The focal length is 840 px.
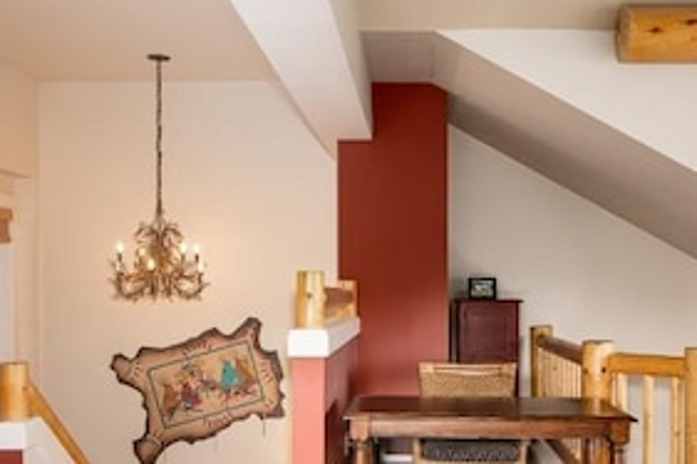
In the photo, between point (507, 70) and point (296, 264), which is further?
point (296, 264)

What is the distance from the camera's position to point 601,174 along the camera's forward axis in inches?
214

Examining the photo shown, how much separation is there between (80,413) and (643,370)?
4131mm

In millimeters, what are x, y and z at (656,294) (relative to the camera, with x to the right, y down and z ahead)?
(2403, 484, 6345)

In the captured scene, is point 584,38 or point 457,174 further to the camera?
point 457,174

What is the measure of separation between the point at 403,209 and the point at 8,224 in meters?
2.70

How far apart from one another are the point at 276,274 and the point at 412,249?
40.2 inches

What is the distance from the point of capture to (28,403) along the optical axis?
315 centimetres

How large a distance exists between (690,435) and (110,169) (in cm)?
448

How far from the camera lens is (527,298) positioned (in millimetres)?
6460

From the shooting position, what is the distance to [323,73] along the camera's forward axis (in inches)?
161

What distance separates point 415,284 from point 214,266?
1.48 metres

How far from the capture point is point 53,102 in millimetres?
6308

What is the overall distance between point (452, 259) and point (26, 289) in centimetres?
311

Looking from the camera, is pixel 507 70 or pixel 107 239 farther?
pixel 107 239

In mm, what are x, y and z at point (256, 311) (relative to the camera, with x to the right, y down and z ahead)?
(-652, 588, 6097)

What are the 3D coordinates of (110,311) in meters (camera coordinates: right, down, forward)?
(-1.70, 0.59, 6.17)

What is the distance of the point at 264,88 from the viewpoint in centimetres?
626

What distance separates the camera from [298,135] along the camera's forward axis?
20.3ft

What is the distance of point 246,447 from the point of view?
598 centimetres

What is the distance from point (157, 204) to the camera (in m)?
6.19
